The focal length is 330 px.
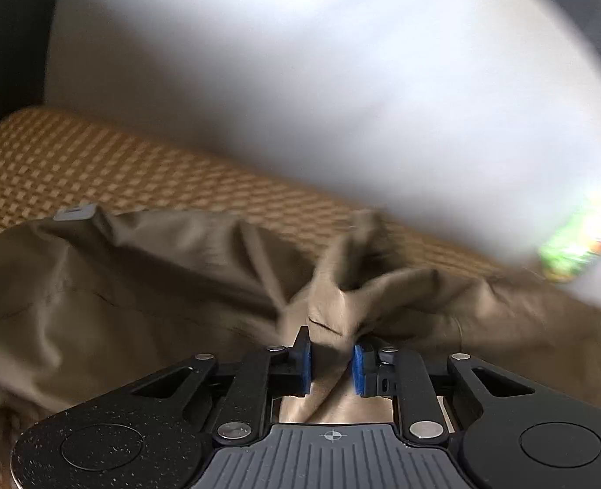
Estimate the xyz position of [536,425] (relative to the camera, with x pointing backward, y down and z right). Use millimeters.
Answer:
(-47, 39, 50)

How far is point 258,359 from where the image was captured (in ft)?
0.291

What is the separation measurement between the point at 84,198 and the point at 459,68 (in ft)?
1.377

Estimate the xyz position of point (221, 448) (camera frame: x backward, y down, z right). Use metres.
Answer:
(-0.054, 0.040, -0.016)

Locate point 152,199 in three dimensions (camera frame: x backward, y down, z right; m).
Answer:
(-0.314, -0.048, -0.155)

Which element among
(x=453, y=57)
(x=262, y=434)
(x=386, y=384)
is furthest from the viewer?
(x=453, y=57)

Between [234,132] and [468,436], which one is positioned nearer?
[468,436]

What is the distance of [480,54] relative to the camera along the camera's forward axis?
26.9cm

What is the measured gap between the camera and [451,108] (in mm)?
327

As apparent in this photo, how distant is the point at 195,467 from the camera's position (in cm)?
4.7

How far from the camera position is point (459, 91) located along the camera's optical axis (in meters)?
0.308

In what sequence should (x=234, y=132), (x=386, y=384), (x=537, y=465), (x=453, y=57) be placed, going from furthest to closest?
(x=234, y=132), (x=453, y=57), (x=386, y=384), (x=537, y=465)

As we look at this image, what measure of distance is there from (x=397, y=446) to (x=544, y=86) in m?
0.432

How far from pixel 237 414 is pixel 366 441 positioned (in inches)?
1.10

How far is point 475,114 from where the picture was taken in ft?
1.074

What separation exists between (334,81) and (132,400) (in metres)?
0.344

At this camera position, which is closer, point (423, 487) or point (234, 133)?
point (423, 487)

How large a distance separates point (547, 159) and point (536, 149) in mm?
32

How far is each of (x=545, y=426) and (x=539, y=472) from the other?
0.046ft

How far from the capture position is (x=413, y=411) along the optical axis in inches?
2.40

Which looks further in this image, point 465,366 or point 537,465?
point 465,366

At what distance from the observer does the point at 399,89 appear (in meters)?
0.319

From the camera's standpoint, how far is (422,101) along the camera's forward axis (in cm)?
32.6
